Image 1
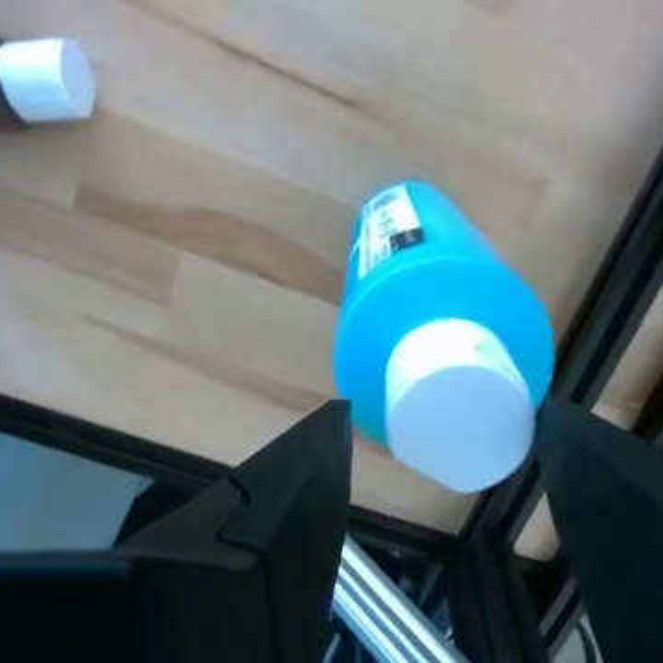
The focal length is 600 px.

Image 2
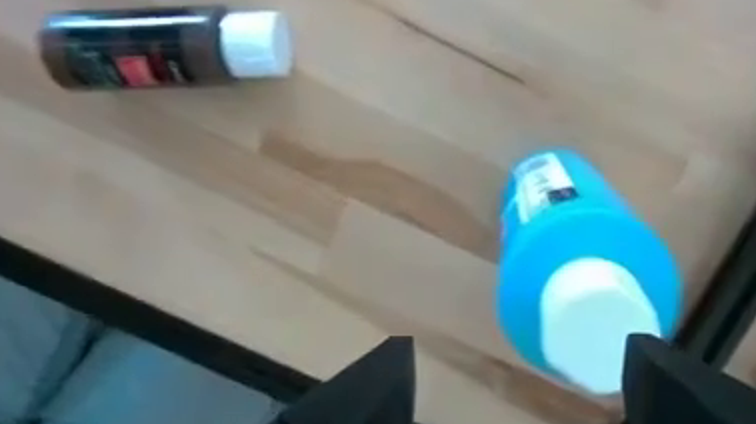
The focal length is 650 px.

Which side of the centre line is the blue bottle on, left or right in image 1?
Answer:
Right.
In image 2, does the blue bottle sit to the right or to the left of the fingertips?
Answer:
Right.
